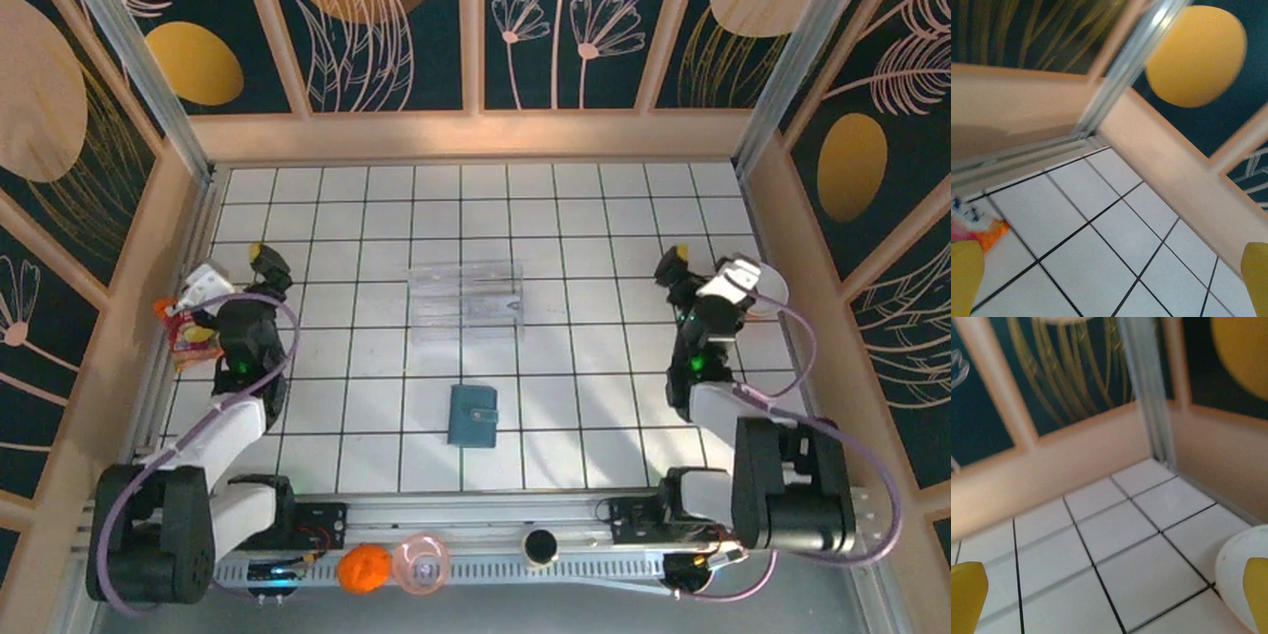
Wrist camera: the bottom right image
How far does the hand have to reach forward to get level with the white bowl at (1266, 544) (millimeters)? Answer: 121mm.
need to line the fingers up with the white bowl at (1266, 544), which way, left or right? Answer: Right.
